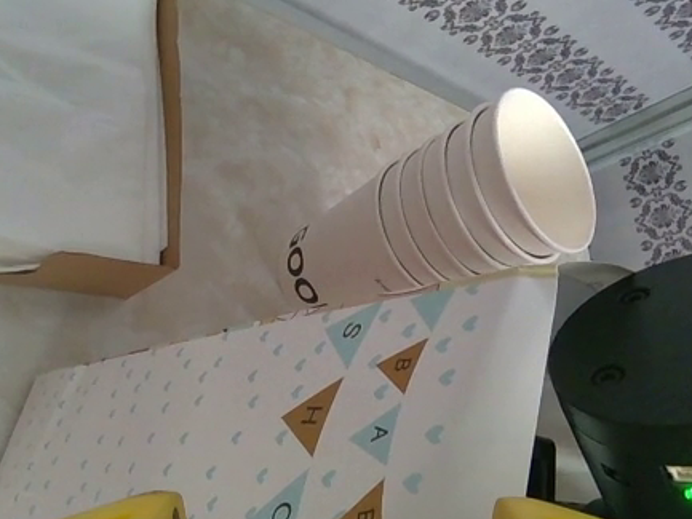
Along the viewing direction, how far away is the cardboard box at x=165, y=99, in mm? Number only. 355
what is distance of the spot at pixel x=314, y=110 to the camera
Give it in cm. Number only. 51.1
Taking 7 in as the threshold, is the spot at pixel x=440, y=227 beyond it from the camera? Yes.
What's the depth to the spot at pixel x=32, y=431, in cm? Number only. 27.4
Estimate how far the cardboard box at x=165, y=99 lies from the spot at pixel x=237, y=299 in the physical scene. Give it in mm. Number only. 128
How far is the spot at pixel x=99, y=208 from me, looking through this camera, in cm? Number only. 30.3
